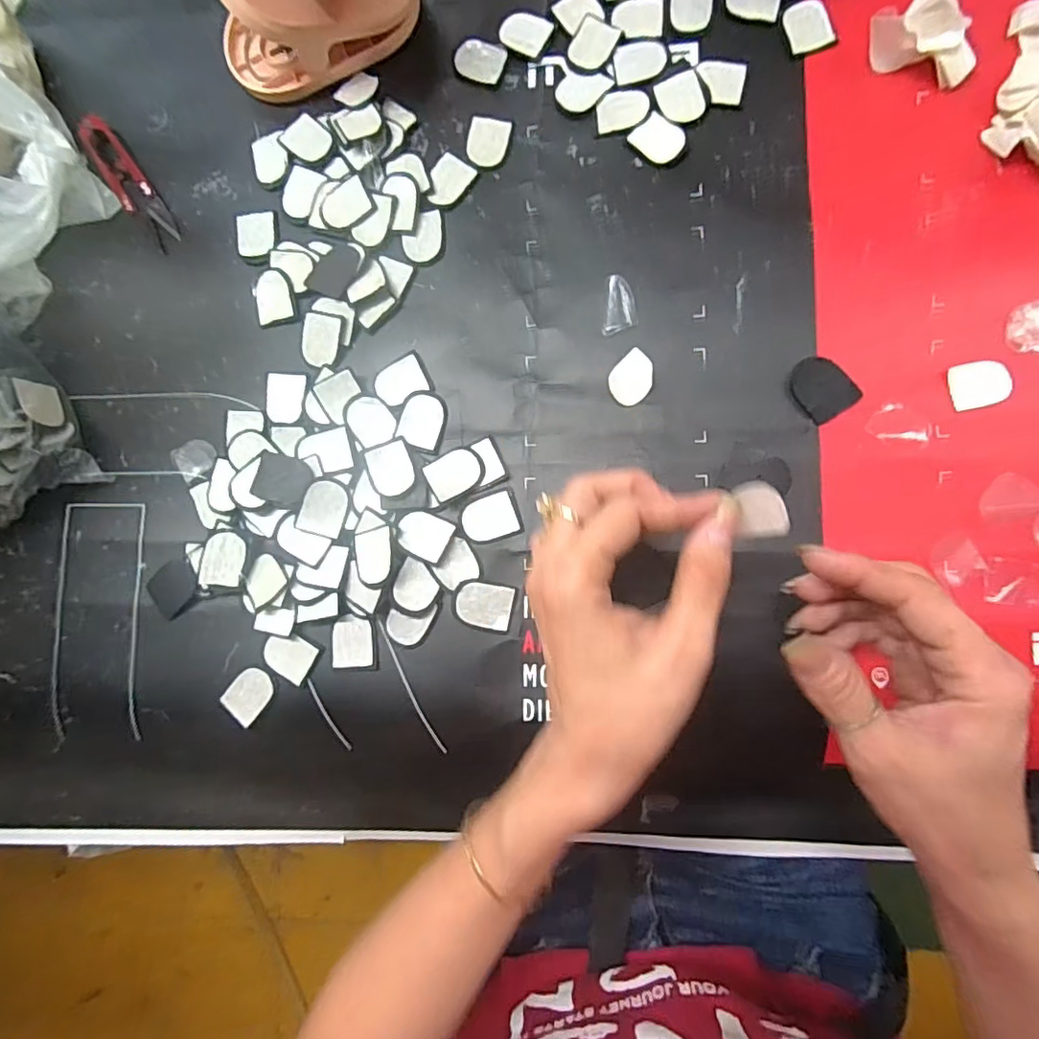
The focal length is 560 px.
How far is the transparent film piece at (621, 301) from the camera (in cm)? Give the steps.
Opposite edges: (618, 274), (611, 336)
Real size ≈ 3.5 cm
Size in pixels = √((618 − 611)² + (336 − 274)²) = 62 px
Distance from the camera = focal length × real size ÷ size in pixels = 560 × 3.5 ÷ 62 = 31.6 cm
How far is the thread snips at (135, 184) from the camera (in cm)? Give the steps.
Opposite edges: (78, 122), (166, 251)
Real size ≈ 9.9 cm
Size in pixels = √((166 − 78)² + (251 − 122)²) = 156 px
Distance from the camera = focal length × real size ÷ size in pixels = 560 × 9.9 ÷ 156 = 35.5 cm
